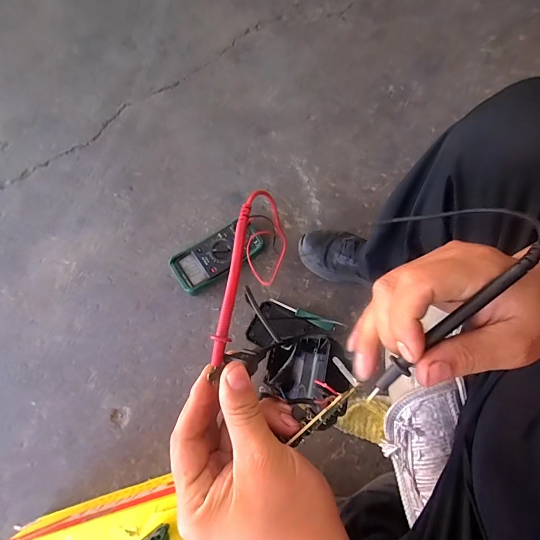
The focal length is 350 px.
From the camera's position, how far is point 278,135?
0.894 m

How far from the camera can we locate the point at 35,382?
736mm

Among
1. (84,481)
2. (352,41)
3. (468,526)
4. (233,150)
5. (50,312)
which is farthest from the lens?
(352,41)

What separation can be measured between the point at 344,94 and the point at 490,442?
0.867 m

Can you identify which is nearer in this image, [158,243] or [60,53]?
[158,243]

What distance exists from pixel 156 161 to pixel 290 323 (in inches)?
20.58

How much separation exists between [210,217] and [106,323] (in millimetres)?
333

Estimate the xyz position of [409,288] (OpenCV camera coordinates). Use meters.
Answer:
(0.075, 0.010, 0.189)

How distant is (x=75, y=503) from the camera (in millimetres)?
671

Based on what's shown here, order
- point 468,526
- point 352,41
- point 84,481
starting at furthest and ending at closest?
1. point 352,41
2. point 84,481
3. point 468,526

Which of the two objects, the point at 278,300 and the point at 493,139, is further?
the point at 278,300

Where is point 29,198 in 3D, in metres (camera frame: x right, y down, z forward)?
(-0.586, -0.173, 0.848)

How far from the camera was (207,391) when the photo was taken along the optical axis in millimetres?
222

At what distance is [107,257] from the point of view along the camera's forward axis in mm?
812

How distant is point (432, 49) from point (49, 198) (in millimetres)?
1058

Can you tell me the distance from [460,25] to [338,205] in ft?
2.077

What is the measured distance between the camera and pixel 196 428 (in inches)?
8.42

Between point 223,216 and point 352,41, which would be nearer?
point 223,216

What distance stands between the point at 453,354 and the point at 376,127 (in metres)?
0.832

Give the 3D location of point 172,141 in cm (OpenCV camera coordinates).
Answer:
(-24.7, -32.5, 88.6)

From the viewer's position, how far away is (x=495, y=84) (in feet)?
2.989

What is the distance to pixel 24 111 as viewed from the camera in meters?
0.900

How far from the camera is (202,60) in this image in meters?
0.944
